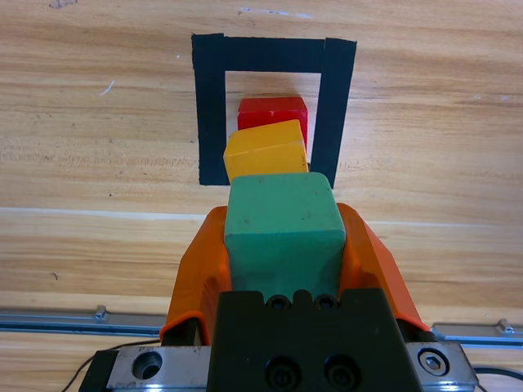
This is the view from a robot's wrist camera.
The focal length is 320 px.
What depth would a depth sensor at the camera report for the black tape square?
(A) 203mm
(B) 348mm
A

